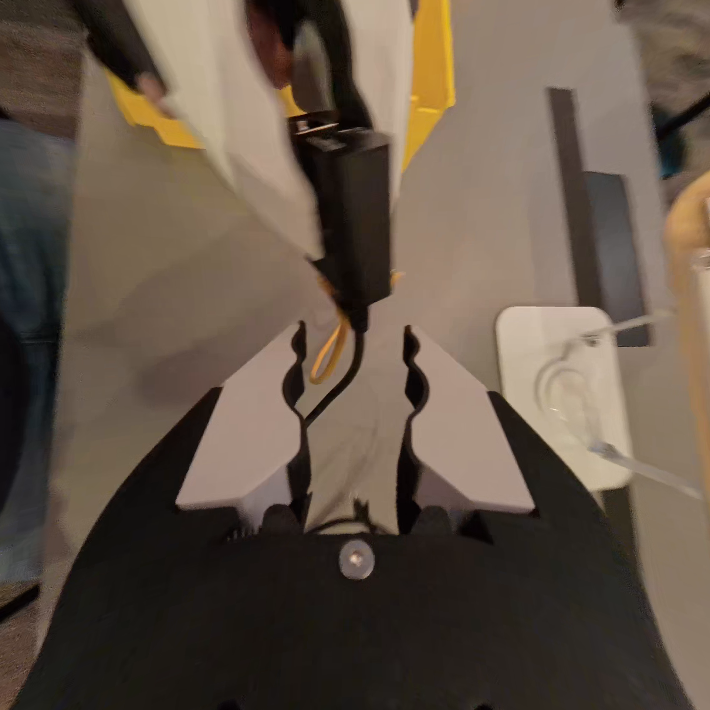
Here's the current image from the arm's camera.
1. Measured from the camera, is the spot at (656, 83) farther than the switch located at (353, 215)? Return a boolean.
True
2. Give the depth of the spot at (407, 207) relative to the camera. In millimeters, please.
363 mm.
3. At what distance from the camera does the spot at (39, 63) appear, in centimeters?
96.9 cm.
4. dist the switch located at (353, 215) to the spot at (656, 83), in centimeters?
247.3 cm.
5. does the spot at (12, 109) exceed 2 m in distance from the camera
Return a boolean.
False
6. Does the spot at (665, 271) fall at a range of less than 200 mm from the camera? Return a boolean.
False
